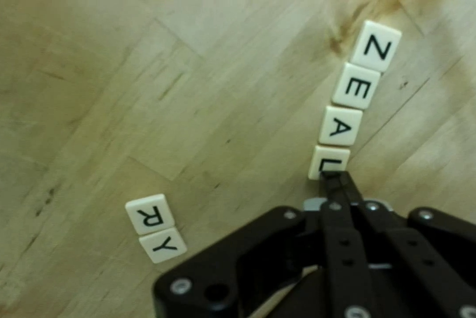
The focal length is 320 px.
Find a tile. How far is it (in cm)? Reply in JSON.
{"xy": [147, 210], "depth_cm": 15.6}
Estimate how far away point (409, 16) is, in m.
0.145
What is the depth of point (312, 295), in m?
0.084
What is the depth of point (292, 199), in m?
0.177
